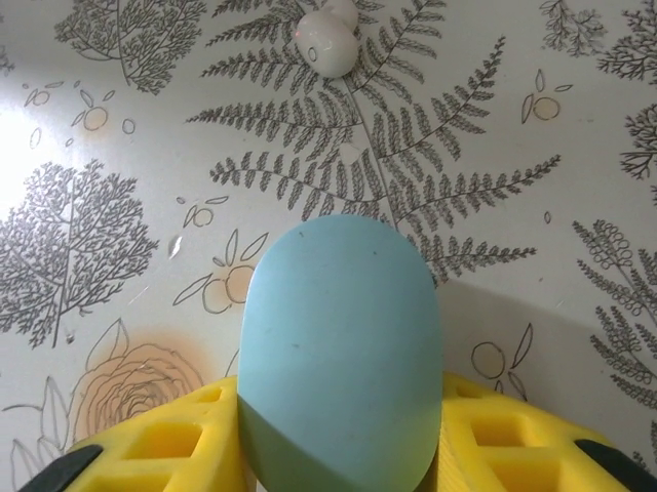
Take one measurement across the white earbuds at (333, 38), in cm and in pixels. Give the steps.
Physical size ≈ 1.9 cm
Edge pixels: (296, 38), (356, 38)
Size in the image = 356 − 296 = 60 px
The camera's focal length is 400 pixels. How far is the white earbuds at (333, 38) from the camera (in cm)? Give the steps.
Depth = focal length × physical size ÷ size in the image = 400 × 1.9 ÷ 60 = 12.7 cm
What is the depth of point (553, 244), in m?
0.103
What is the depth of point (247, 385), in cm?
7.7
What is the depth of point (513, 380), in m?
0.095
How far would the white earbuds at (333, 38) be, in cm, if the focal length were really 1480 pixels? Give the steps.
Depth = focal length × physical size ÷ size in the image = 1480 × 1.9 ÷ 60 = 46.9 cm
